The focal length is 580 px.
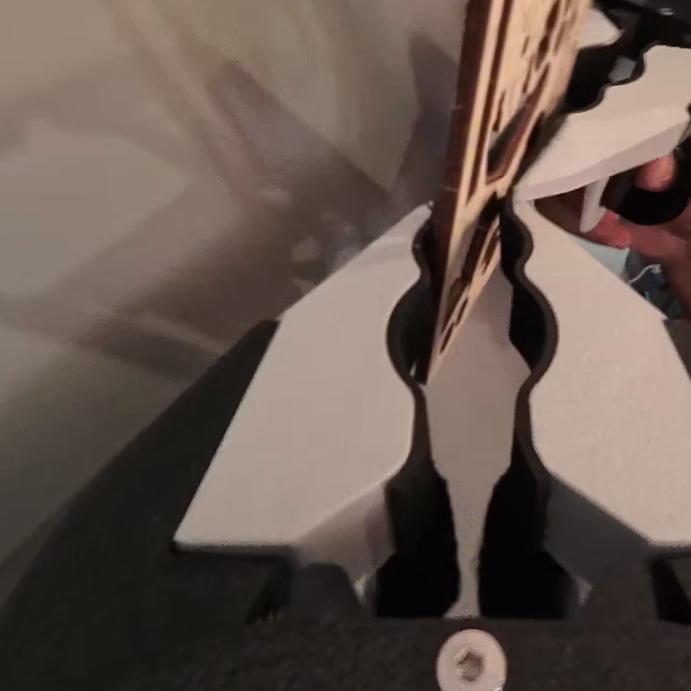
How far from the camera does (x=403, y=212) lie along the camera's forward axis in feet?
0.62

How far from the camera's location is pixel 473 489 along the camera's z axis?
19.4 centimetres

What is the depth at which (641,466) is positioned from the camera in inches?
2.67

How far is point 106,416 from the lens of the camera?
11.3 centimetres

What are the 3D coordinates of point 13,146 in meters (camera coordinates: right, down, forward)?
(-0.052, -0.034, 0.107)

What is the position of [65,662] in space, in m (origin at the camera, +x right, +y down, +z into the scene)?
(-0.024, 0.028, 0.066)

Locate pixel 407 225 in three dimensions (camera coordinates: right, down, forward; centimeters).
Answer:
(1.4, -2.6, 11.9)

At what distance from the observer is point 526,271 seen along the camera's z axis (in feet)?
0.33

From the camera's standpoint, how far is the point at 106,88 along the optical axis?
12.0 cm

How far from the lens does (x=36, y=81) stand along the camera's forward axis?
0.364ft

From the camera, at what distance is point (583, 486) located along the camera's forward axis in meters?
0.07

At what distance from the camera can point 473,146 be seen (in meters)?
0.10
